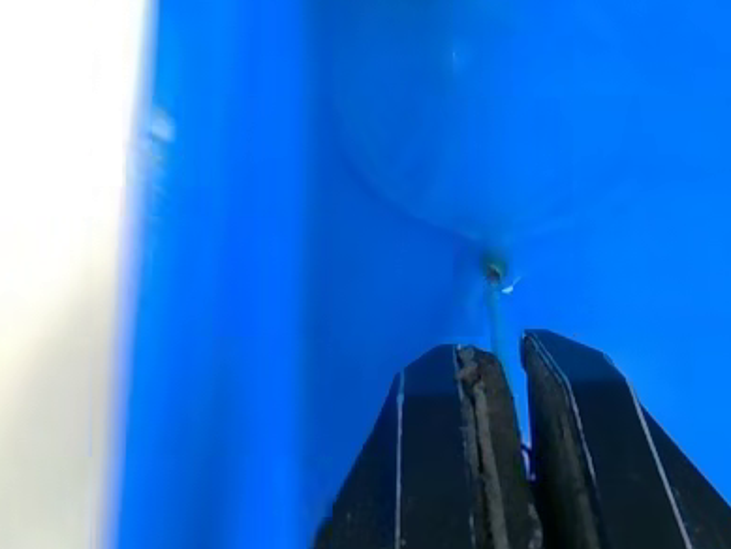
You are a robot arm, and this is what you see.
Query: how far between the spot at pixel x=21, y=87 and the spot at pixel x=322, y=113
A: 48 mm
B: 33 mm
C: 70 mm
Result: C
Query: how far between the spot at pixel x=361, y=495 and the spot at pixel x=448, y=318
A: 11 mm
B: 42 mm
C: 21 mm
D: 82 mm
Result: D
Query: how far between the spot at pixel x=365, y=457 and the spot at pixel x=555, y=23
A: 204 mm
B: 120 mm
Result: B
